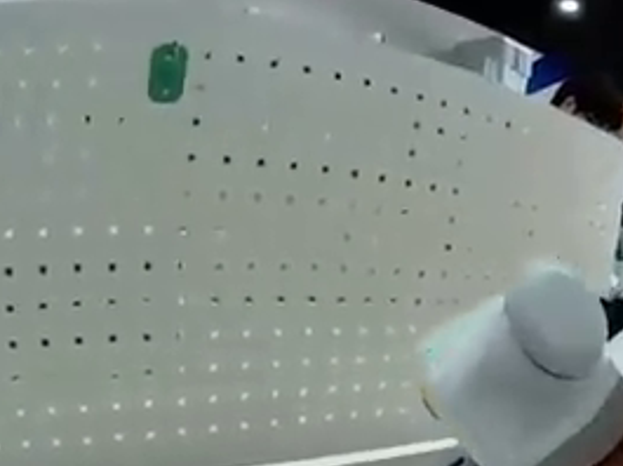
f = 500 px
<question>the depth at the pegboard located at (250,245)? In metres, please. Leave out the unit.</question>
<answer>0.372</answer>
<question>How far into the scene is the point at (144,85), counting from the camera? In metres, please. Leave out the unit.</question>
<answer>0.332</answer>
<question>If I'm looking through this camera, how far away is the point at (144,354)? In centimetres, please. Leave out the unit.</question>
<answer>34.5</answer>
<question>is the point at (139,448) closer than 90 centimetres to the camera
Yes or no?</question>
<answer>yes</answer>
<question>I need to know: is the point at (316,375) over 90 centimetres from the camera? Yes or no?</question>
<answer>no</answer>
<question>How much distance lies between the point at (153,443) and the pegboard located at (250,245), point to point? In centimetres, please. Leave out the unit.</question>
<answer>17.0</answer>
